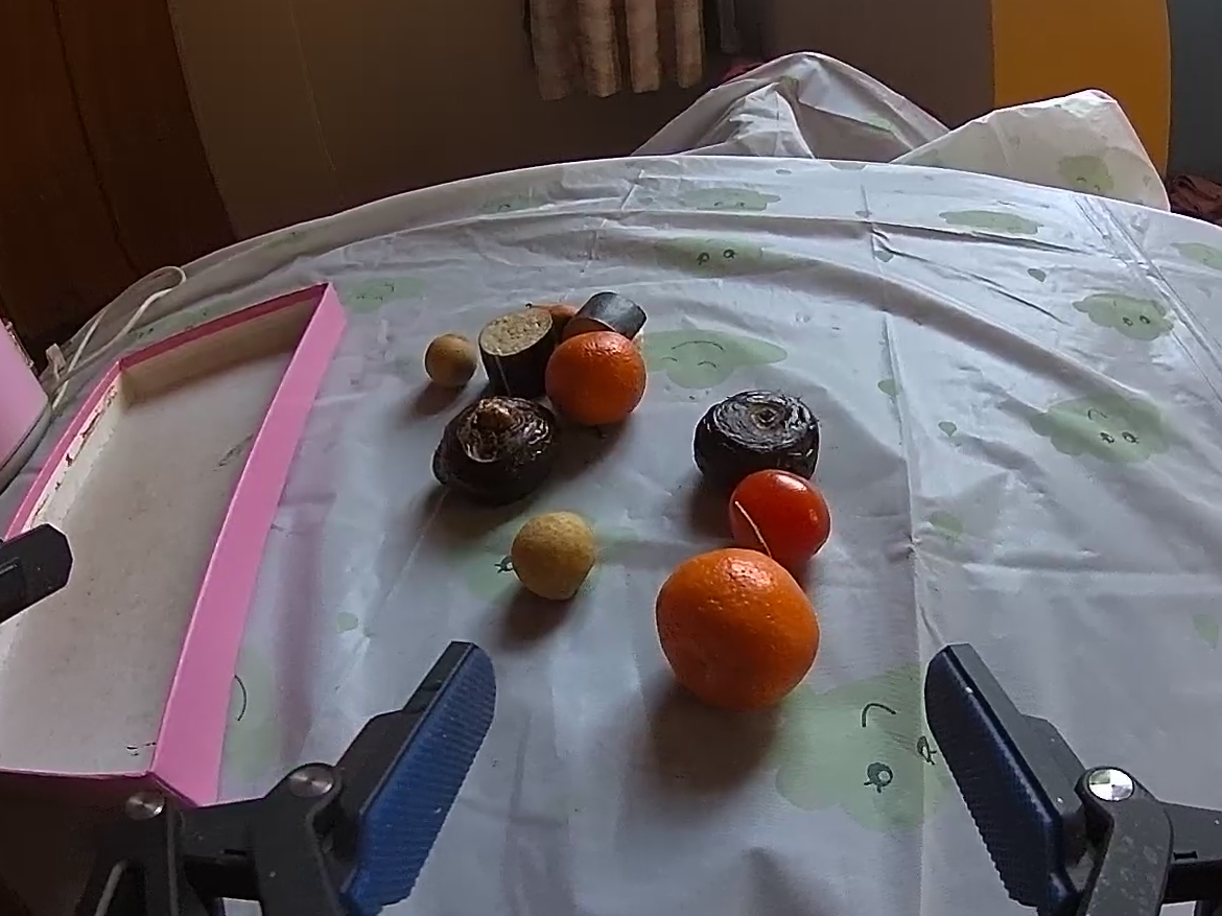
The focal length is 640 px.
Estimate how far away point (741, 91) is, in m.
0.706
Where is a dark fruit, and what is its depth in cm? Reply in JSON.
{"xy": [758, 432], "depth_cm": 21.1}
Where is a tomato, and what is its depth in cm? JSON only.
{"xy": [778, 515], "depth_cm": 18.6}
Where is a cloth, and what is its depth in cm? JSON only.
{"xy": [1078, 475], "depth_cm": 21.5}
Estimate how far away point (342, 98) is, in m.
1.137
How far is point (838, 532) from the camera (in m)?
0.204
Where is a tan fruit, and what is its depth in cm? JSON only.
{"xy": [555, 554], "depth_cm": 18.3}
